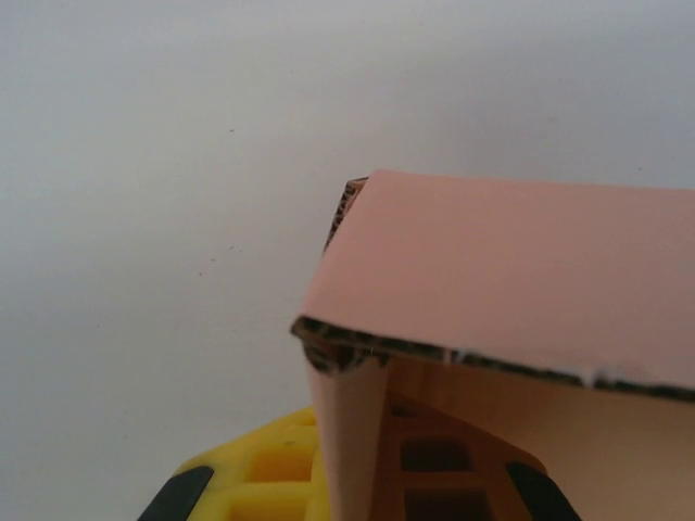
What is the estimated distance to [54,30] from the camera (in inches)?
9.92

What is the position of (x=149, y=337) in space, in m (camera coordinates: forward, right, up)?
(0.188, -0.087, -0.034)

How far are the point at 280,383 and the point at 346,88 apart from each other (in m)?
0.15

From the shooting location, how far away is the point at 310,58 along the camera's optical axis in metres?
0.23

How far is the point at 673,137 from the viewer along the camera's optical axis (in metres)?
0.19

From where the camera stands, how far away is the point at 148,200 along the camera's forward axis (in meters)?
0.21

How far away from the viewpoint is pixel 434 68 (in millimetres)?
220

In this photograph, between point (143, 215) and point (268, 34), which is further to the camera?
point (268, 34)

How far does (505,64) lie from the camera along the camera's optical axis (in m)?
0.22

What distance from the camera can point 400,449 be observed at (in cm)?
6.9

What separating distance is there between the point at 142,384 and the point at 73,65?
0.627ft

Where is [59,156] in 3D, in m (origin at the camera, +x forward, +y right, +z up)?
(0.226, -0.153, 0.056)

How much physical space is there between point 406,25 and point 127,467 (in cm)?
25.2

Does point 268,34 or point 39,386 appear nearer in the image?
point 39,386

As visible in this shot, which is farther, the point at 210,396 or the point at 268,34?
the point at 268,34

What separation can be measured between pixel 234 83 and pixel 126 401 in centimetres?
16.8

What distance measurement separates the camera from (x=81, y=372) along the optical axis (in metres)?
0.19
